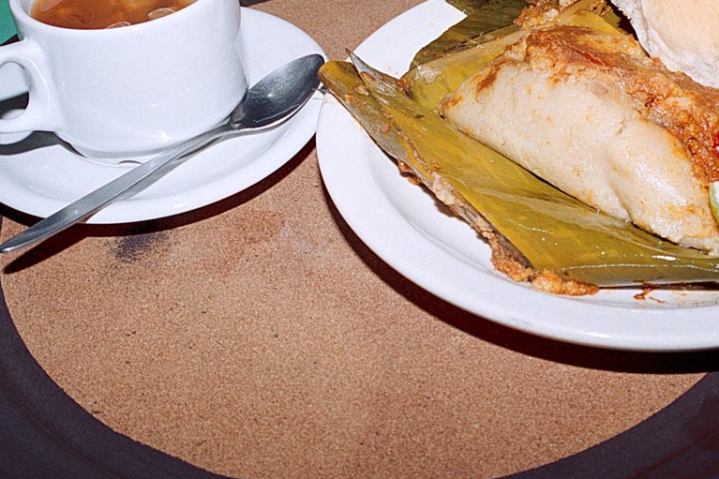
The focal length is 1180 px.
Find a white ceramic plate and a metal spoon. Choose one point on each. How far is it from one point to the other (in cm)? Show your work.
White ceramic plate: pixel (618, 309), depth ≈ 39.1 cm
Metal spoon: pixel (241, 120), depth ≈ 48.3 cm
Difference across the image ≈ 15.1 cm
Depth difference = 48.3 − 39.1 = 9.2 cm
Straight-line distance = √(difference across the image² + depth difference²) = √(15.1² + 9.2²) = 17.7 cm
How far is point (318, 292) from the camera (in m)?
0.441
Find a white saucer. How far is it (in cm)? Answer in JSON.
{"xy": [173, 193], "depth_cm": 45.7}
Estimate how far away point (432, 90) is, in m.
0.506
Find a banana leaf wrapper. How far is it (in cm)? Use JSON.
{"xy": [500, 181], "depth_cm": 46.7}
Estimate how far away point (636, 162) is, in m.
0.438
